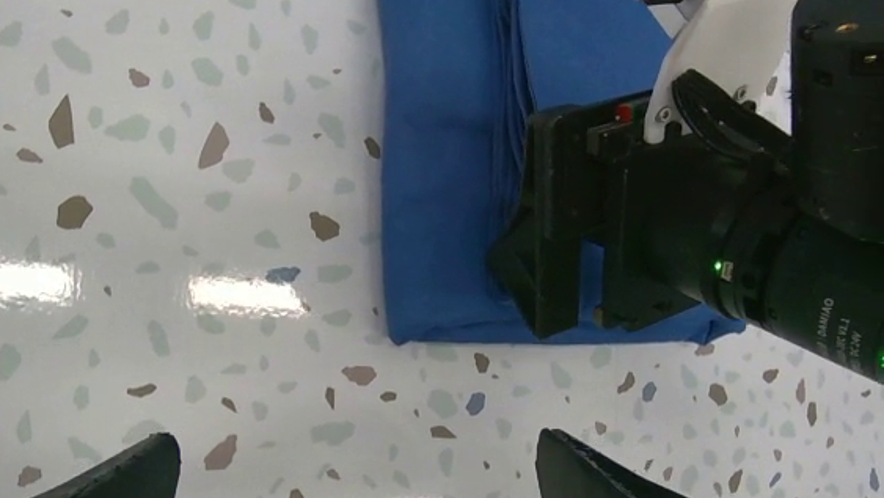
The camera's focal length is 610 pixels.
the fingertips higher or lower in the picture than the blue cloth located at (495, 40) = lower
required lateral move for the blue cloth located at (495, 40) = right
